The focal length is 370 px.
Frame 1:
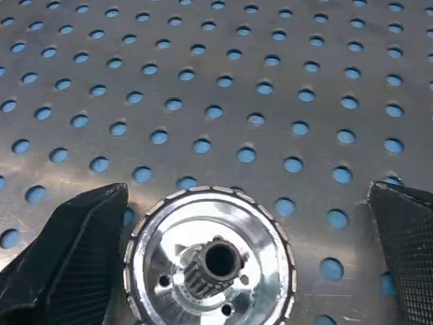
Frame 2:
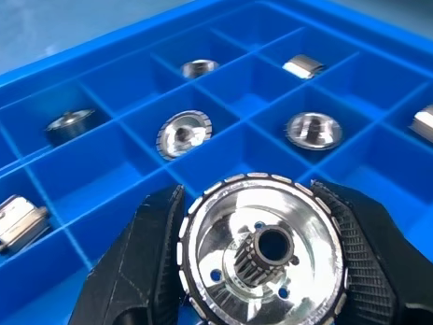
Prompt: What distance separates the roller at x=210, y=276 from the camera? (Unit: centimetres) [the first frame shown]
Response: Roughly 7.8 cm.

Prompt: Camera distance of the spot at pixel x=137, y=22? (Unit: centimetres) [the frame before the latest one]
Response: The depth is 16.3 cm.

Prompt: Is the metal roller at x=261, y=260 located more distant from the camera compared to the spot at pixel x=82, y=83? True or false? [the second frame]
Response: false

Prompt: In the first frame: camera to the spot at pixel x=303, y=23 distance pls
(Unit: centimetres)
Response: It's 16.1 cm away.

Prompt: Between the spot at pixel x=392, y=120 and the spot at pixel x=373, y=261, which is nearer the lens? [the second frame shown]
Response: Going with the spot at pixel x=373, y=261.

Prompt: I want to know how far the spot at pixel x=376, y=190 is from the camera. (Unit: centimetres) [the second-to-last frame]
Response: Estimated at 10.0 cm.

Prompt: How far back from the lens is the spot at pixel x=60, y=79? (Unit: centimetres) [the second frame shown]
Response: Its depth is about 23.8 cm.

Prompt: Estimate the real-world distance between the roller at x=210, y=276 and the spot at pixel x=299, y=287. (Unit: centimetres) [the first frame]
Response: Approximately 3.3 cm.

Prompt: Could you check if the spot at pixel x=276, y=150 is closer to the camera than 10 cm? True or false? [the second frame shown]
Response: false

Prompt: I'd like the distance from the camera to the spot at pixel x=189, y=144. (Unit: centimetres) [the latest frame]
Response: 22.4 cm from the camera.

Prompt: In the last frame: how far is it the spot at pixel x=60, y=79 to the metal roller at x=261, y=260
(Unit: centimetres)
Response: approx 21.3 cm

